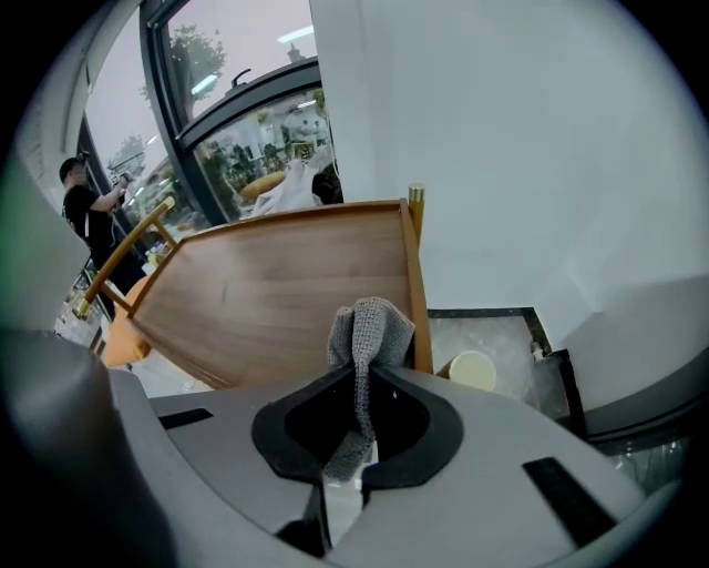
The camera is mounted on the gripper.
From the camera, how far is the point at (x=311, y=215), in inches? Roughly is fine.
about 11 inches
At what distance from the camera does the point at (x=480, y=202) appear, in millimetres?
about 390 millimetres
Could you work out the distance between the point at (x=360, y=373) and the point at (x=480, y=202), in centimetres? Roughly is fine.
about 53 centimetres
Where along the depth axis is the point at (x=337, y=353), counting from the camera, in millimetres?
about 112 millimetres
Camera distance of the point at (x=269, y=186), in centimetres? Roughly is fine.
about 129 centimetres
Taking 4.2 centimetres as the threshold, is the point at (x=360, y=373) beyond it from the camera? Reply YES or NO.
YES
